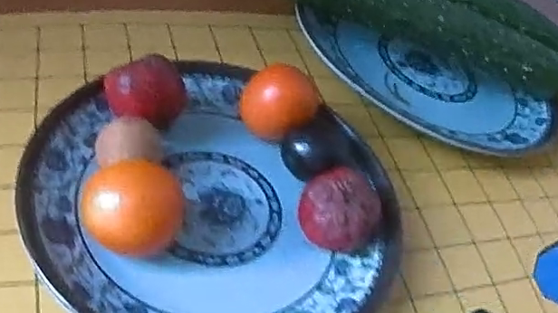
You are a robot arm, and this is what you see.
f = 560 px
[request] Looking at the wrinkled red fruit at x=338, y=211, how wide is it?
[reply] 1.2 inches
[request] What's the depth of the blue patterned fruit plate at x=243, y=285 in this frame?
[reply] 7.8 inches
